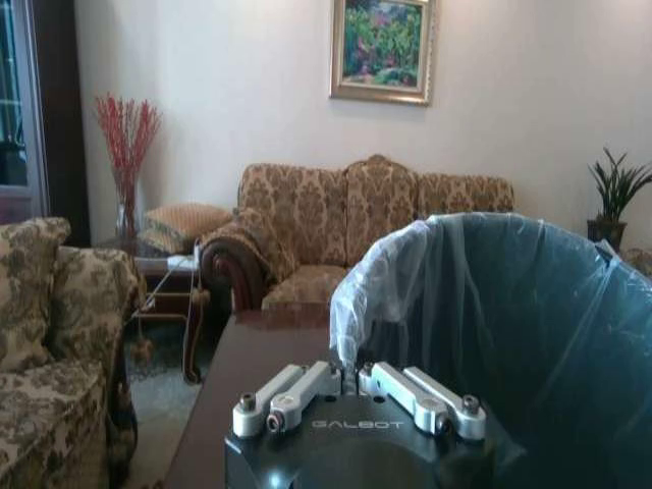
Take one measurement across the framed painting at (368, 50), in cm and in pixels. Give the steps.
Physical span ≈ 78.9 cm
Edges: (332, 49), (431, 52)
Span in the image = √((431 − 332)² + (52 − 49)²) = 99 px
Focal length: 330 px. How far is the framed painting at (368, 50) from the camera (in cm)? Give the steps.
Distance = focal length × physical span / span in the image = 330 × 78.9 / 99 = 263.0 cm
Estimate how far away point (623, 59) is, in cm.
282.2
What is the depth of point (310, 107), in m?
2.601
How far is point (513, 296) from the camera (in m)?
0.316
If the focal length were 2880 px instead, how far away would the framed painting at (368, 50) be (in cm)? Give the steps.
Distance = focal length × physical span / span in the image = 2880 × 78.9 / 99 = 2295.3 cm
